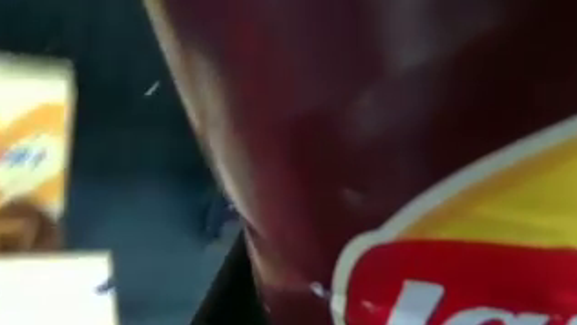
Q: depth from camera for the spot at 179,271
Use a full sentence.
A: The distance from the camera to the spot at 179,271 is 0.473 m.
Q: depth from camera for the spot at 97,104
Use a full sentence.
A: The distance from the camera to the spot at 97,104 is 0.511 m.
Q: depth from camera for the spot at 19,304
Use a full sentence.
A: The distance from the camera to the spot at 19,304 is 0.248 m.
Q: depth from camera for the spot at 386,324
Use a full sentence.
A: The distance from the camera to the spot at 386,324 is 0.056 m.
